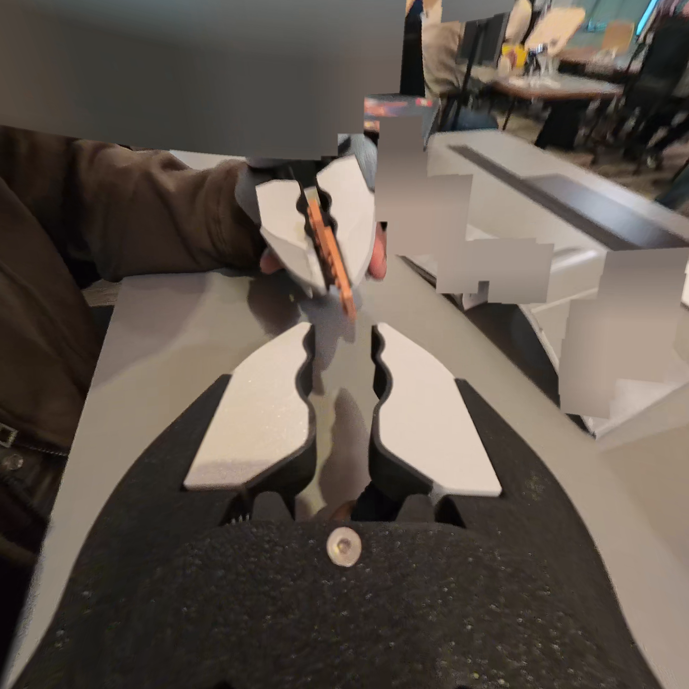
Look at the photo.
In camera coordinates, the point at (12, 168) has a depth of 22.7 cm.
As for the plate near (328, 246) and the white box near (576, 278), the farther away is the white box.
The point at (568, 35) appears at a camera distance of 189.2 cm.
